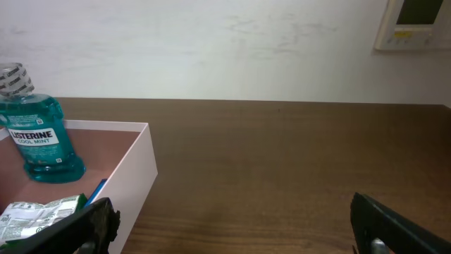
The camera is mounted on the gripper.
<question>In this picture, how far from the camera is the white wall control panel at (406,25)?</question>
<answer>About 501 mm.</answer>
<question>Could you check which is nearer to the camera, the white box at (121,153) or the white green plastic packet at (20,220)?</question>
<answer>Going with the white green plastic packet.</answer>
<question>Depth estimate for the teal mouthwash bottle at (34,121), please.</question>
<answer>That's 285 mm.</answer>
